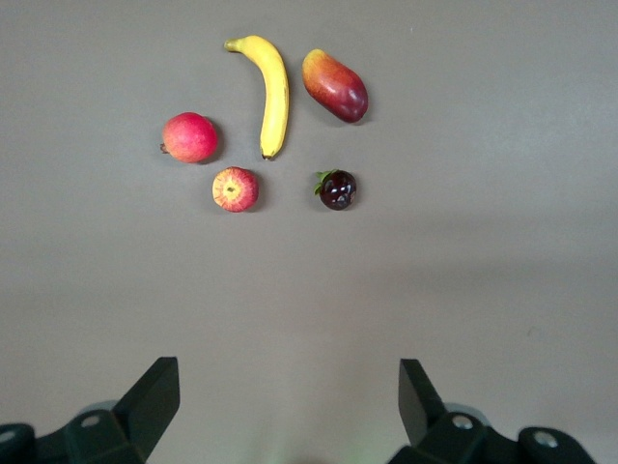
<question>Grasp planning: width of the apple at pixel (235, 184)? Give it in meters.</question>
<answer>About 0.067 meters, judging by the image.</answer>
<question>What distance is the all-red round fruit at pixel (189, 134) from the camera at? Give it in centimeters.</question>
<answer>54.6 centimeters from the camera.</answer>
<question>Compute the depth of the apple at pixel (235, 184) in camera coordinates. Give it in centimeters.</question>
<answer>55.6 centimeters.</answer>
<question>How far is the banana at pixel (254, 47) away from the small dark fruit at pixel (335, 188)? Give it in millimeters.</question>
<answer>Just about 239 millimeters.</answer>
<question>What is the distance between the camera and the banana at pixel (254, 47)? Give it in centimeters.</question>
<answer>Looks like 55.1 centimeters.</answer>
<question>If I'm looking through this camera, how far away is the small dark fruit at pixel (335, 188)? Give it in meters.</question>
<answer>Depth: 0.561 meters.</answer>
